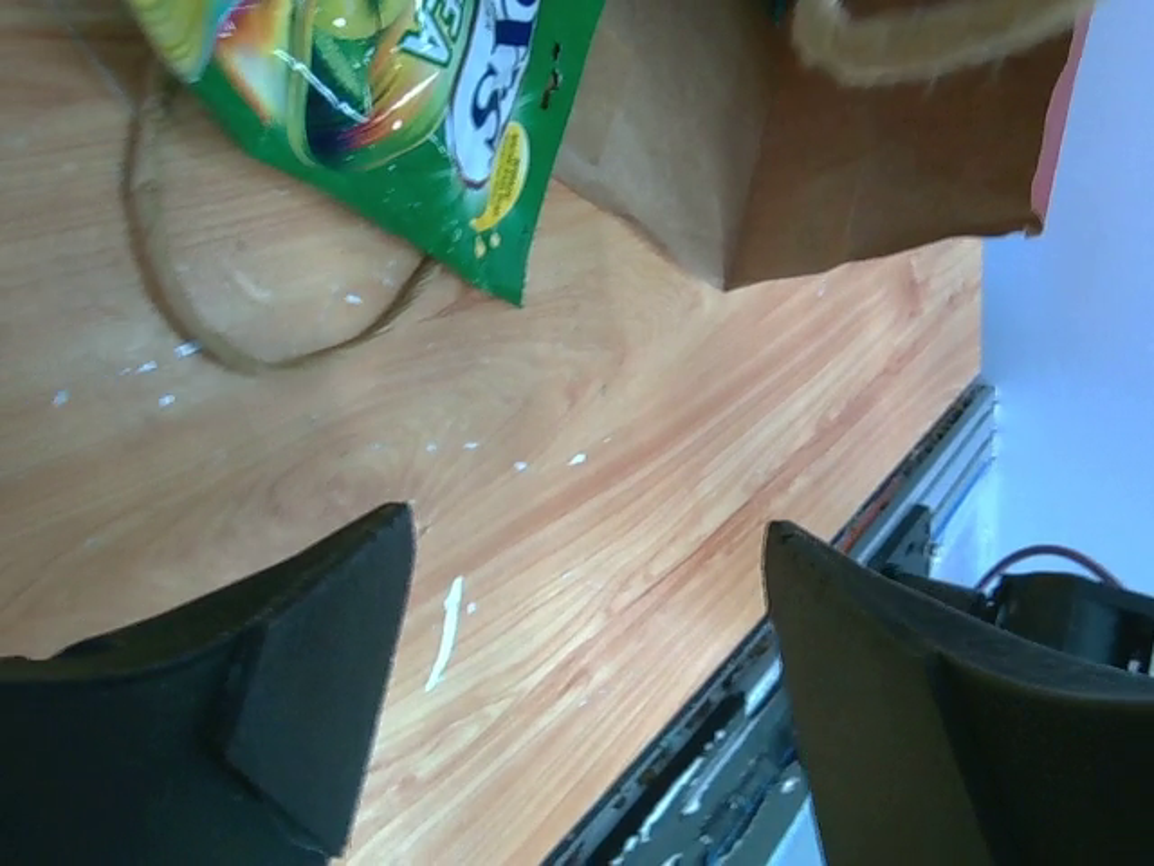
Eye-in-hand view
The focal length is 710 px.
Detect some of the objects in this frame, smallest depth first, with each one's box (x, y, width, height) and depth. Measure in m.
1. green snack bag: [130, 0, 474, 303]; 0.152 m
2. brown paper bag: [557, 0, 514, 289]; 0.255 m

